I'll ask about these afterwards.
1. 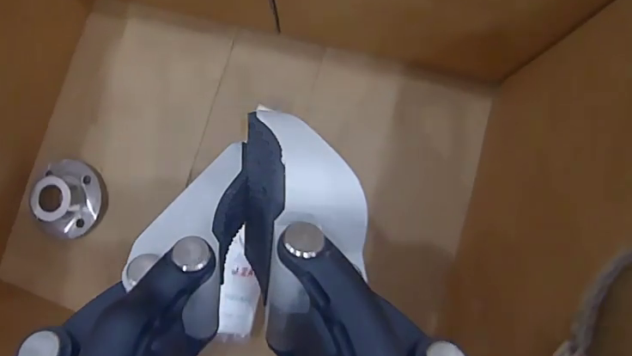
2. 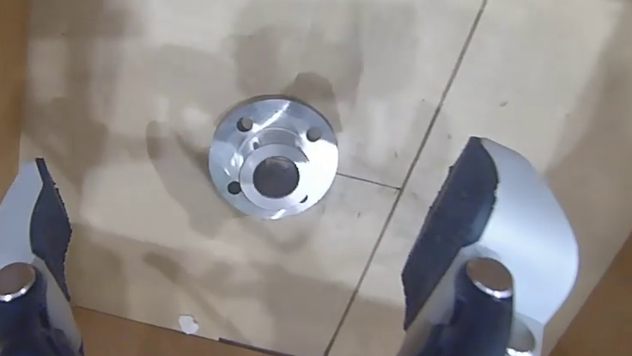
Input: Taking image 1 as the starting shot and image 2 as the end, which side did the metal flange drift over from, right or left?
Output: left
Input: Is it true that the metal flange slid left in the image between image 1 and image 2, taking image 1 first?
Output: no
